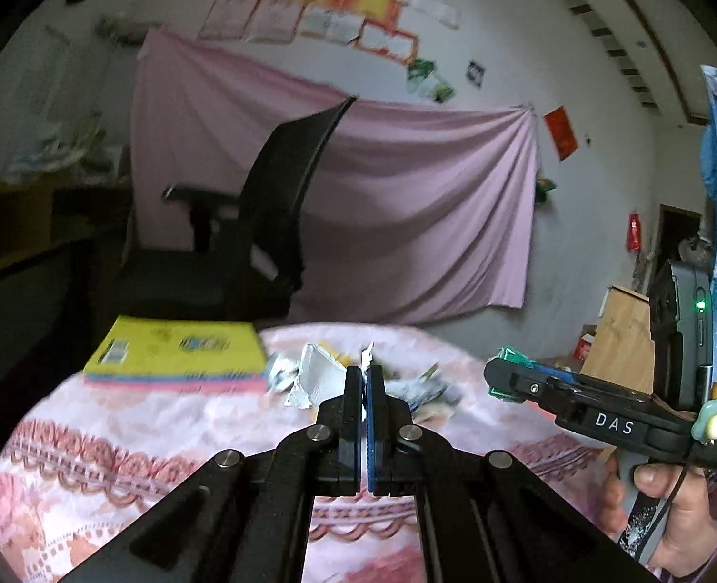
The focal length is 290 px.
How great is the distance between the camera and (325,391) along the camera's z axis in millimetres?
130

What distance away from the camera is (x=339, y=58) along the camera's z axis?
3.039 feet

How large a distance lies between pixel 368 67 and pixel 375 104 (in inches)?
8.53

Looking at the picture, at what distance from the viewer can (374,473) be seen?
0.067m

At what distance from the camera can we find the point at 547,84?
124.7cm

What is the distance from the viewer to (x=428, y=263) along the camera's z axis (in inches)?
49.42

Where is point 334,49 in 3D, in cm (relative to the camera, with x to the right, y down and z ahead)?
(-9.9, -100.7, 90.7)

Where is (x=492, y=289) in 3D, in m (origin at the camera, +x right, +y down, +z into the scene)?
(0.711, -0.012, 1.448)

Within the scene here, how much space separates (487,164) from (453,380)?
123.9cm

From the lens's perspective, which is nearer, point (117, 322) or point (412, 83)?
point (117, 322)

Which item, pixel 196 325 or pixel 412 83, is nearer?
pixel 196 325

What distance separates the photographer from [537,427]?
26.0cm

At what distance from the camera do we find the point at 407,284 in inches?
49.15

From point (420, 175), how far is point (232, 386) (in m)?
1.135

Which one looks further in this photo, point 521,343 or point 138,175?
point 521,343

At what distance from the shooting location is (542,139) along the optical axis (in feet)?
4.397

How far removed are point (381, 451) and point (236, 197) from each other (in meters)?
0.460

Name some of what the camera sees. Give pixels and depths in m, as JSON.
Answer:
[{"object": "yellow cover", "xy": [177, 354], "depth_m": 0.273}]
